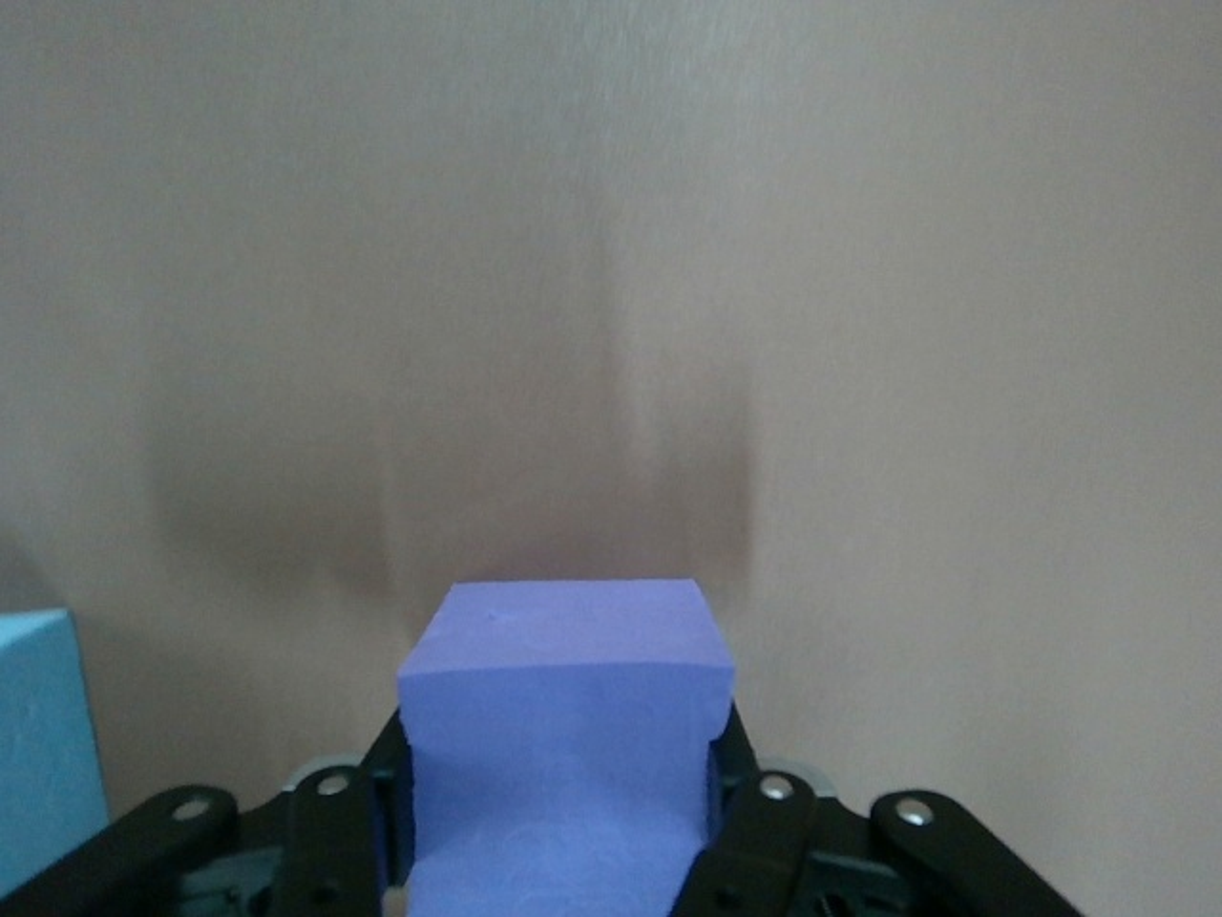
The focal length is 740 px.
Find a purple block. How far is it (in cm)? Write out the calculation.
Position in the image: (566, 705)
Endpoints: (413, 748), (707, 748)
Span in the image = 707 - 413 = 294 px
True span ≈ 5.2 cm
Depth = focal length · true span / span in the image = 740 · 5.2 / 294 = 13.1 cm
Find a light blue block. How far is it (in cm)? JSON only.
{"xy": [52, 801], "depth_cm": 16.7}
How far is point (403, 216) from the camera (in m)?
0.169
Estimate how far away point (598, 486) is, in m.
0.179
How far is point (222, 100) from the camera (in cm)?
16.3
